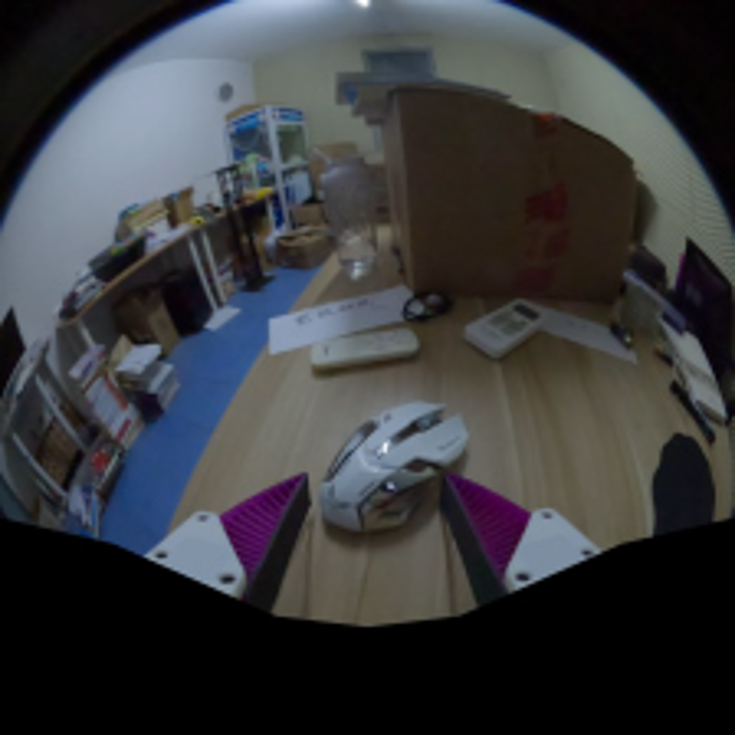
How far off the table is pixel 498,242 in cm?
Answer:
About 9.0 centimeters.
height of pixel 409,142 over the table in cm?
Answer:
About 22.9 centimeters.
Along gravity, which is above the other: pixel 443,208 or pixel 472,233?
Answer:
Pixel 443,208.
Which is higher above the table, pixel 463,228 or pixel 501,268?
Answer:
Pixel 463,228.
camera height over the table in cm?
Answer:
About 20.8 centimeters.
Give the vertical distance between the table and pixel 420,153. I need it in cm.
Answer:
About 21.2 centimeters.
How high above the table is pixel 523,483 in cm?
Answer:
About 0.0 centimeters.
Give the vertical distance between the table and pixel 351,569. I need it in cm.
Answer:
About 0.0 centimeters.
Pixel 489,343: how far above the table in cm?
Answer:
About 1.7 centimeters.
